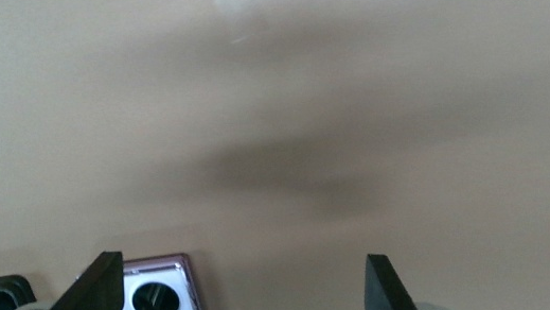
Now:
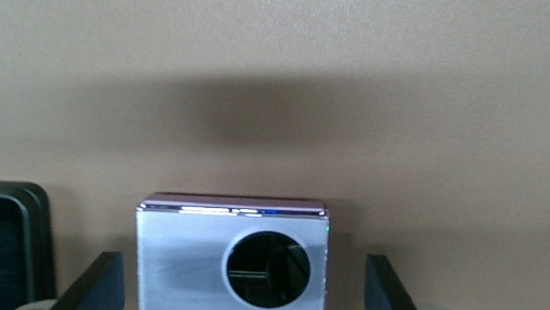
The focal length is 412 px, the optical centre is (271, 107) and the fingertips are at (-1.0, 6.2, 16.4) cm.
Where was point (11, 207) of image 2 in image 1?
[5, 297]
